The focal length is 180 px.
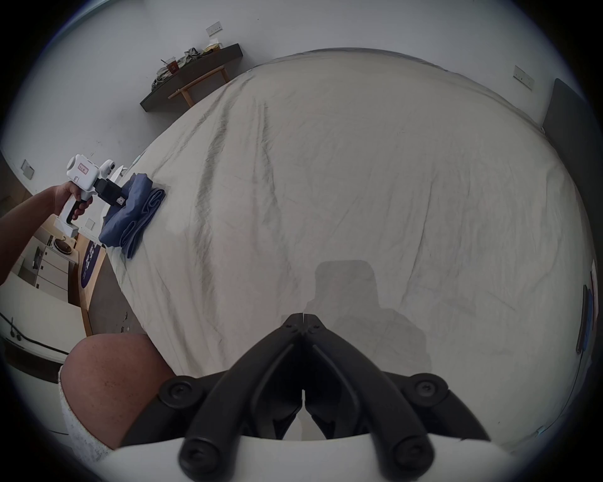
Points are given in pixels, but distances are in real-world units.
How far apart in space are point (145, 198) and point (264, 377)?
40.4cm

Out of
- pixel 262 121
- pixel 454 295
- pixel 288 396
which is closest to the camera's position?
pixel 288 396

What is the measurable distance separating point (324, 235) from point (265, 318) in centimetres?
9.4

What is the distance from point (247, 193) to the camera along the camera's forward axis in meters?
0.215

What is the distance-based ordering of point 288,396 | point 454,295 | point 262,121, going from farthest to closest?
1. point 262,121
2. point 454,295
3. point 288,396

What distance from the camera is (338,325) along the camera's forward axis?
0.440ft

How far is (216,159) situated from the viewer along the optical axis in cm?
27.1

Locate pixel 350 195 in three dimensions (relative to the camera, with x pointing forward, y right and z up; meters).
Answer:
(0.184, 0.053, 0.049)

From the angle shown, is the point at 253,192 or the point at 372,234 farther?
the point at 253,192

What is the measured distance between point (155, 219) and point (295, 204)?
0.260m

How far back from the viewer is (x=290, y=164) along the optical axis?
223mm

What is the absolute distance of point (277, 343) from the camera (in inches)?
2.79

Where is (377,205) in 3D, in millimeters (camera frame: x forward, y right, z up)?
(172, 79, 37)

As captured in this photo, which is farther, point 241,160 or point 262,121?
point 262,121

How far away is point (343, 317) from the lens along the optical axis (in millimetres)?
136

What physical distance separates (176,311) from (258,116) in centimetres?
38.7

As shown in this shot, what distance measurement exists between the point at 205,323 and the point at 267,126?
0.330m

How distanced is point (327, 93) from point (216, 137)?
0.272m

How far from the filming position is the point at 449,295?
0.120 m

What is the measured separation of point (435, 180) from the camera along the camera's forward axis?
0.559 ft

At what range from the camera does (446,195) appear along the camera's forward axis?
0.523ft

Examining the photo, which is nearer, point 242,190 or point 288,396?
point 288,396

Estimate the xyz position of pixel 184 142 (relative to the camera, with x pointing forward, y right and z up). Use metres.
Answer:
(0.360, -0.307, 0.260)
